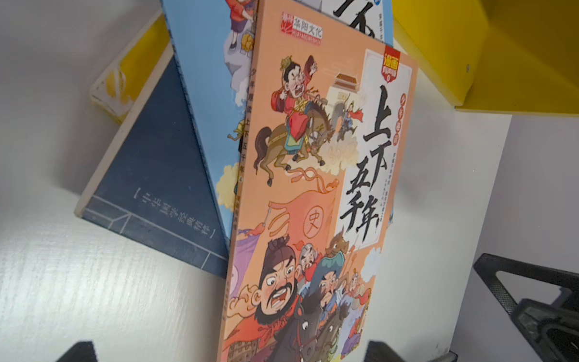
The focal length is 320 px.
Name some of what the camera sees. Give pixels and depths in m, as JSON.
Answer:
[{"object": "navy book", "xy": [158, 193], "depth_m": 0.136}]

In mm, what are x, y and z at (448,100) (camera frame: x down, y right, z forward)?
(-88, 177, 416)

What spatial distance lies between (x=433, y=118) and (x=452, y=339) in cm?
47.1

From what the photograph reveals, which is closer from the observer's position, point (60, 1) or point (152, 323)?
point (60, 1)

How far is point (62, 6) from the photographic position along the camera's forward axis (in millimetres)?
110

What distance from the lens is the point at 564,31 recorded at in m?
0.40

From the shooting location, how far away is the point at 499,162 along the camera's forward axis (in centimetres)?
65.3

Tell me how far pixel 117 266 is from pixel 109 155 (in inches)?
2.24

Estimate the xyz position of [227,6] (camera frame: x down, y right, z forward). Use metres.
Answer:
(-0.072, -0.028, 0.138)

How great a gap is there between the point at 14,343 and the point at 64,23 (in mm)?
126

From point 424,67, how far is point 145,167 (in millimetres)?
307

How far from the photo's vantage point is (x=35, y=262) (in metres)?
0.12

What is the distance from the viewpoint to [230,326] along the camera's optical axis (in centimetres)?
17.8

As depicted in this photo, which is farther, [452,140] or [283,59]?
[452,140]

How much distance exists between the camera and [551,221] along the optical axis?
2.091 feet

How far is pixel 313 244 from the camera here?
0.22m

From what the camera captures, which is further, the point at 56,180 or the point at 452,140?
the point at 452,140

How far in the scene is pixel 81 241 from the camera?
13.2 cm
